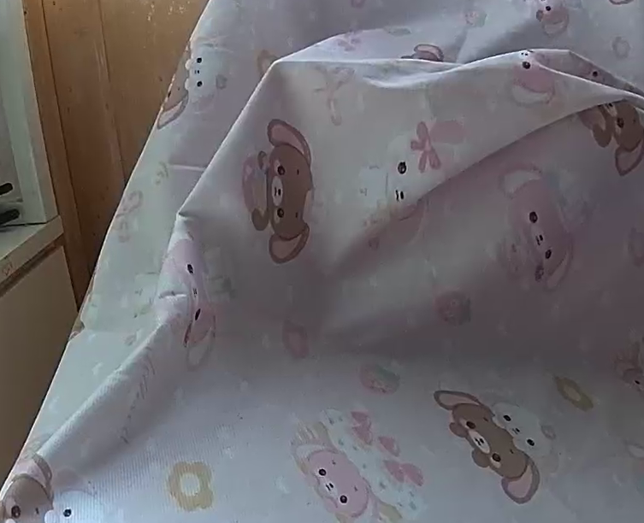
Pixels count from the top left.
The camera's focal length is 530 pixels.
- is the camera less than 30 cm away from the spot at pixel x=87, y=81
- No.
- Tell me how far into the scene the spot at pixel x=450, y=194 sits, measured from the camera.
- 34.5 cm.
- Does the spot at pixel x=477, y=387 lie beyond 70 cm of the camera?
- No.
- what depth is the spot at pixel x=119, y=495 at
- 23.5 cm.
